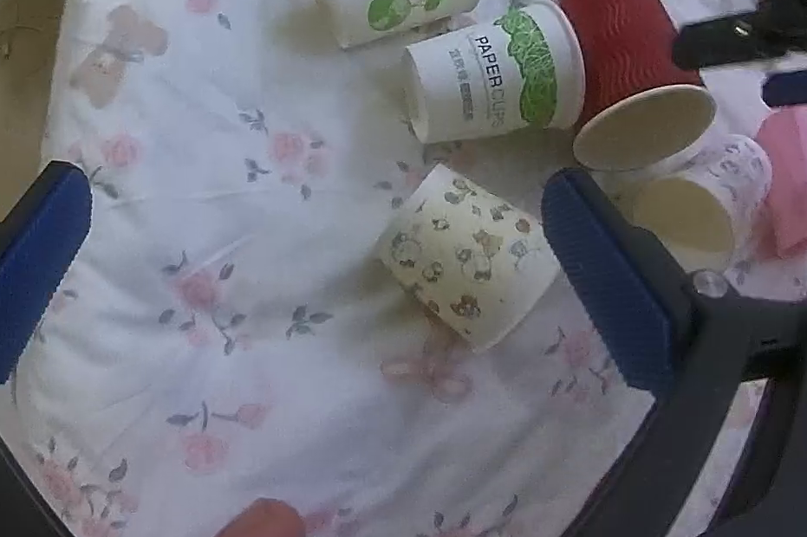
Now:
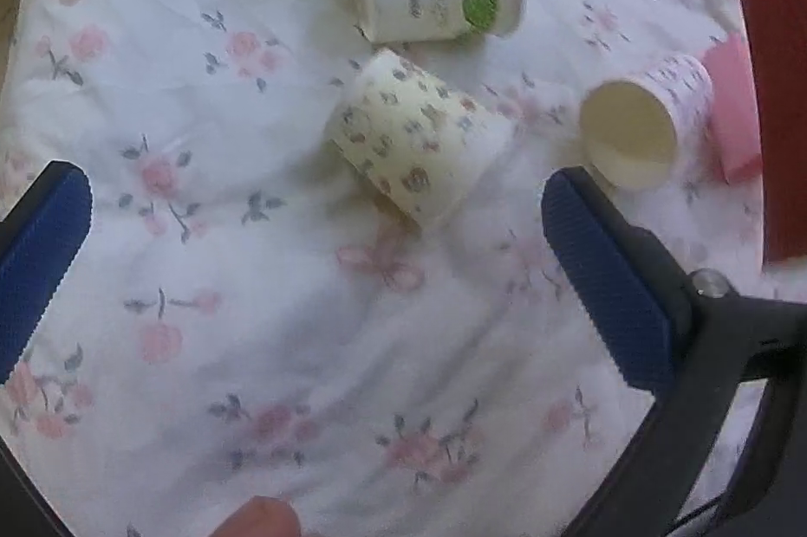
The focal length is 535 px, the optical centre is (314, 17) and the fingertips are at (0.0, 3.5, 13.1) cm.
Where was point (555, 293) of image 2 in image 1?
[601, 387]
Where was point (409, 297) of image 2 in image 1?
[455, 405]
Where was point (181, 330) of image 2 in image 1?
[225, 440]
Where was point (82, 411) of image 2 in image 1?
[128, 517]
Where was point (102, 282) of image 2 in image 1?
[145, 396]
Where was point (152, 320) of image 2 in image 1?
[196, 432]
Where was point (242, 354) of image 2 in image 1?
[285, 461]
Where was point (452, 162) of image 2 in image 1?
[504, 289]
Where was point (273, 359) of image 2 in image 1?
[317, 465]
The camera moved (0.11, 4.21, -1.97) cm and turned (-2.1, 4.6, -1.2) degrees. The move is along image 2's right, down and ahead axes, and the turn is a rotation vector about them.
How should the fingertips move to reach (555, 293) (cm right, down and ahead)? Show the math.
Same point in image 1: (601, 387)
Lens distortion: too large to triangulate
Depth ≈ 23.8 cm
Right of the camera ≈ 12.9 cm
Down from the camera ≈ 14.8 cm
Offset = (right, down, depth) - fingertips = (12.9, 14.8, 23.8) - (0.0, 3.5, 13.1) = (12.9, 11.3, 10.7) cm
Would closing now pinch that exact spot? no
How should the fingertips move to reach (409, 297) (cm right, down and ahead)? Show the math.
Same point in image 1: (455, 405)
Lens distortion: too large to triangulate
Depth ≈ 23.1 cm
Right of the camera ≈ 4.6 cm
Down from the camera ≈ 13.6 cm
Offset = (right, down, depth) - fingertips = (4.6, 13.6, 23.1) - (0.0, 3.5, 13.1) = (4.6, 10.1, 10.0) cm
Would closing now pinch that exact spot? no
